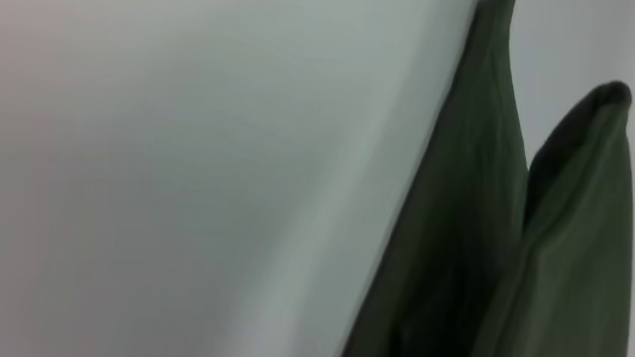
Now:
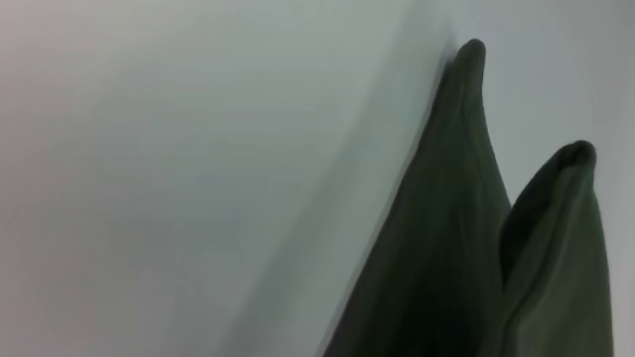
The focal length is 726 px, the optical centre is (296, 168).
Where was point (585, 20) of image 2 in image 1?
out of view
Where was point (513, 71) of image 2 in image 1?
[531, 16]
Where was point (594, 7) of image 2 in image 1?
out of view
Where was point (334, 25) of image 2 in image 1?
out of view
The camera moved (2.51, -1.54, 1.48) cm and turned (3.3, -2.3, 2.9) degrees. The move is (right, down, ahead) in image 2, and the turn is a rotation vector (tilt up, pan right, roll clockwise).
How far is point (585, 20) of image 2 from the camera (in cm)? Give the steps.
Match in image 1: out of view, so can't triangulate
Depth by eye: about 52.9 cm
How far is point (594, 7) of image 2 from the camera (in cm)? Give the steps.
Match in image 1: out of view, so can't triangulate
Depth by eye: about 56.3 cm
